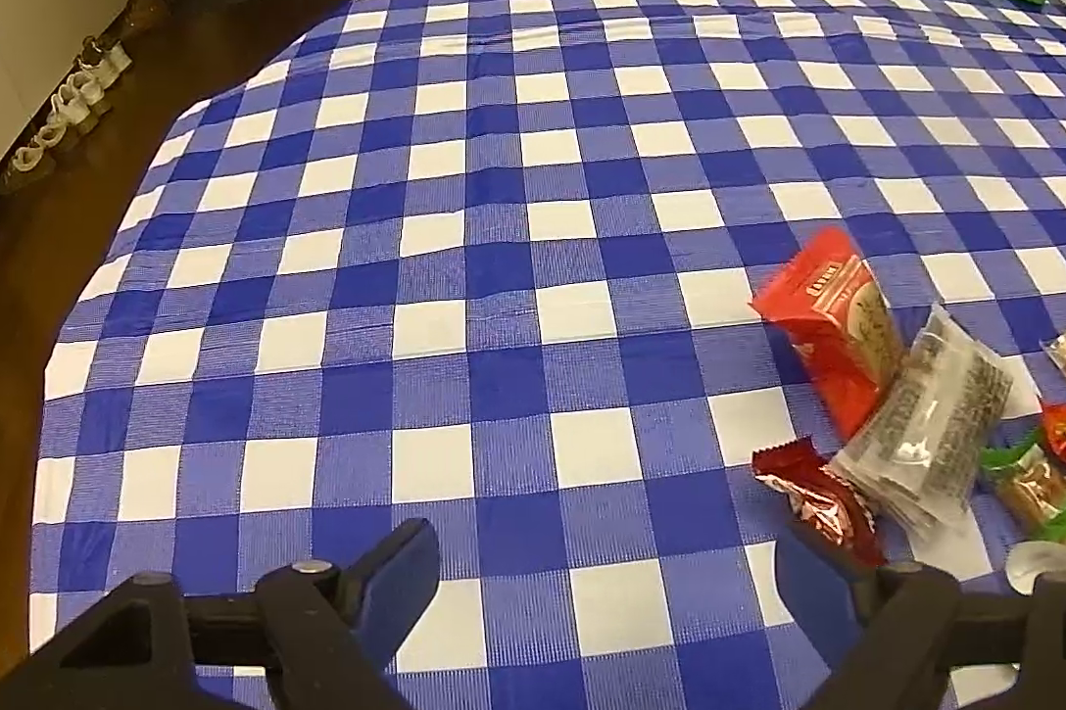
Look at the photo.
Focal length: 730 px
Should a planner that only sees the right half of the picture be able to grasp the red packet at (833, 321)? yes
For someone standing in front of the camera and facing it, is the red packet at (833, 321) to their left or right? left
